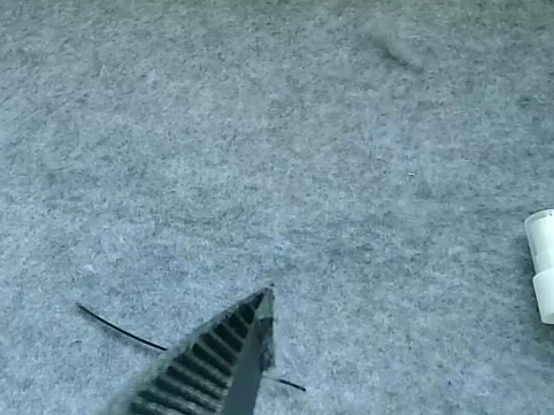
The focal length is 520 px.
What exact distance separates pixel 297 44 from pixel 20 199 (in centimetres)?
16.3

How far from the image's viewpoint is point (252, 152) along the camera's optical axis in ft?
0.835

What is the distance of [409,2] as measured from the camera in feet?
0.906

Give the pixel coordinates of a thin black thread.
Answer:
[122, 330]

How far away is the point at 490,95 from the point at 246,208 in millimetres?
126

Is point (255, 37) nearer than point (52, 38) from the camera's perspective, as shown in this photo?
Yes

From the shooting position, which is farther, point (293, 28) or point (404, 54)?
point (293, 28)

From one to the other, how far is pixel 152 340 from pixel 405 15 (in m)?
0.204

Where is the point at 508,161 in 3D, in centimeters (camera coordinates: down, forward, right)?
(-2.0, 22.8, 10.2)

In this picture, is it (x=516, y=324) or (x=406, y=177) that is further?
(x=406, y=177)

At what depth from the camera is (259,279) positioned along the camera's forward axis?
0.225 m

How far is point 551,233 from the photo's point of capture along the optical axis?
0.195m

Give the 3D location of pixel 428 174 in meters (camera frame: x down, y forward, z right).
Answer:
(-0.015, 0.232, 0.068)

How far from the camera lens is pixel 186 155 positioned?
26.1 centimetres

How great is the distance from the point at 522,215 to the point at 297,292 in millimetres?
100

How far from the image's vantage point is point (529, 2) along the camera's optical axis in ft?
0.863

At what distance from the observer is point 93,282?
0.787 feet

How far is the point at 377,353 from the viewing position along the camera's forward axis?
0.203m
